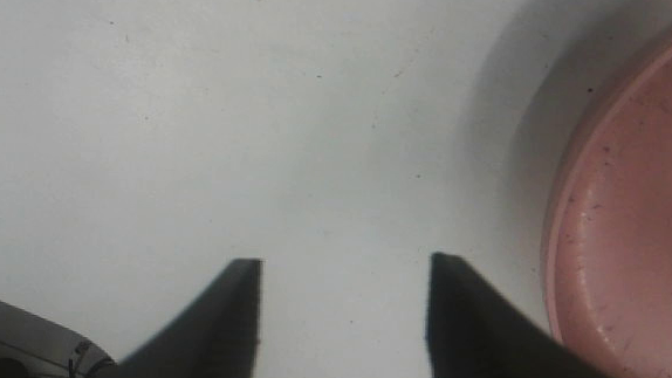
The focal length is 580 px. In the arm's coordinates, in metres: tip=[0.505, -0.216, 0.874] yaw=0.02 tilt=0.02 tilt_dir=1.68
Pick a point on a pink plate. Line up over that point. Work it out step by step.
Pink plate: at (636, 242)
Going straight down, the gripper lands at: (337, 127)
Offset right in the image: about 0.123 m
Offset up in the image: about -0.045 m
Image right, in the arm's axes = (cos(yaw), sin(yaw)) = (cos(0.02), sin(0.02)) = (1.000, 0.020)
Image up, in the arm's axes = (-sin(yaw), cos(yaw)) = (-0.020, 1.000)
Move = offset right * image right + offset up * image up = 0.123 * (1.000, 0.020) + (-0.045) * (-0.020, 1.000) = (0.124, -0.043) m
Goal = tip + move = (0.505, -0.216) + (0.124, -0.043) = (0.629, -0.259) m
Distance to move = sqrt(0.124^2 + (-0.043)^2) = 0.131 m
Lined up to begin with (within 0.02 m)? 0.131 >= 0.02, so no
